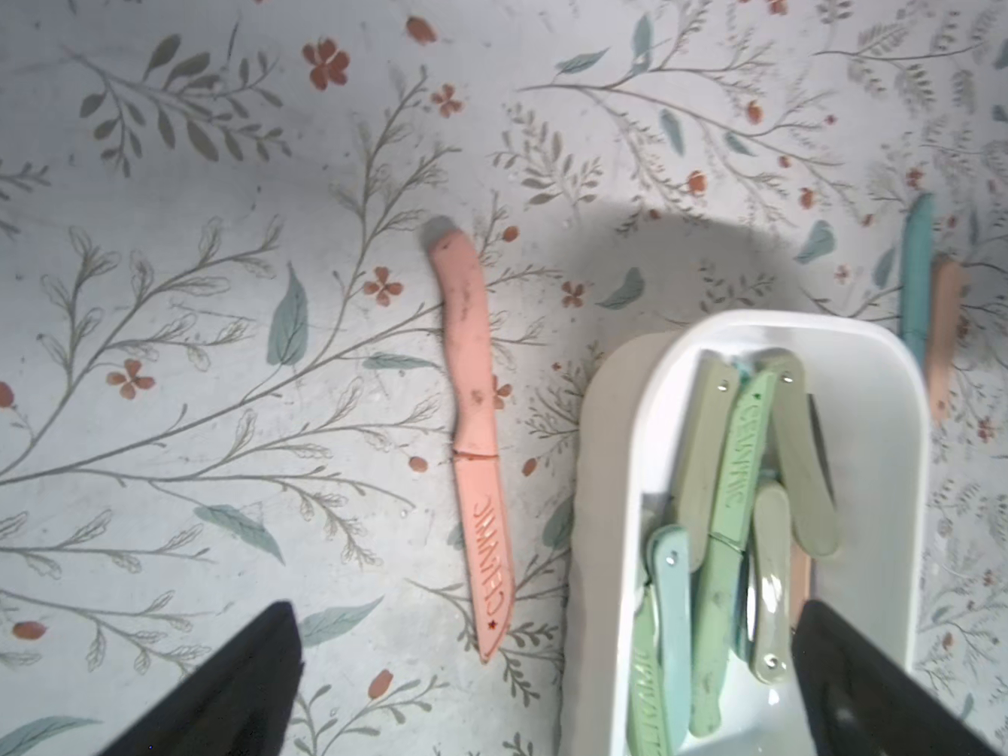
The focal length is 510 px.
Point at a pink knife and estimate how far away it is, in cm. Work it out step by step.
Pixel: (475, 451)
Edge pixels: (452, 231), (500, 644)
Size in the image = √((500 - 452)² + (644 - 231)²) = 416 px
True size ≈ 16.6 cm
Distance from the camera = focal length × true size / size in the image = 510 × 16.6 / 416 = 20.4 cm
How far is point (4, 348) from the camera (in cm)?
15.7
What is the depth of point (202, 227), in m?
0.176
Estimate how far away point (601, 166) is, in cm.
23.5
